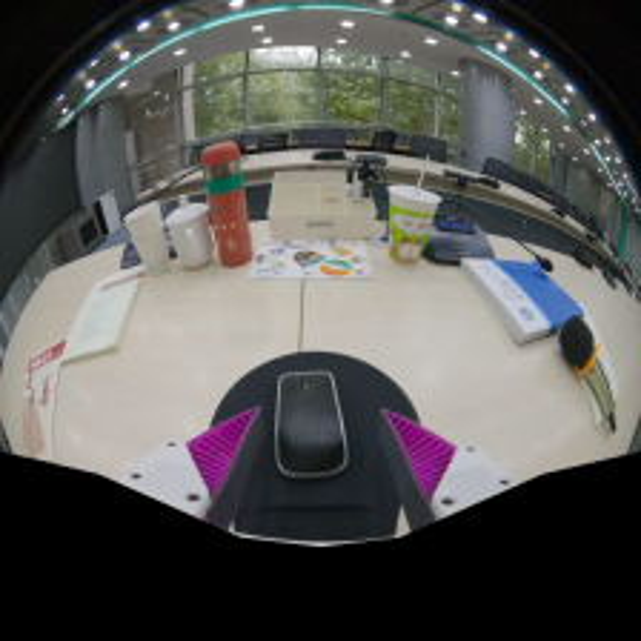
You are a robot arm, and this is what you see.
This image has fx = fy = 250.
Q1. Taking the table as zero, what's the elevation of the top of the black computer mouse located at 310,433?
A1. 2.4 centimetres

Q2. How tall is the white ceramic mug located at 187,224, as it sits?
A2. 11.3 centimetres

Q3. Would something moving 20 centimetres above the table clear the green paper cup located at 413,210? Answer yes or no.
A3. Yes

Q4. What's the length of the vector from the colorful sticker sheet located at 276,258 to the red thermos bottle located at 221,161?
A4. 20.7 centimetres

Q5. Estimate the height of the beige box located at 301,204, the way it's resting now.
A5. 10.5 centimetres

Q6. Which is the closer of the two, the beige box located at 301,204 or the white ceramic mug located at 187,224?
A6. The white ceramic mug

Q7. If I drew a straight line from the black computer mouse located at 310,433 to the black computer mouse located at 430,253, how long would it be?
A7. 40.2 centimetres

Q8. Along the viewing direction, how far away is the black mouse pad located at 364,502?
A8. 17.0 centimetres

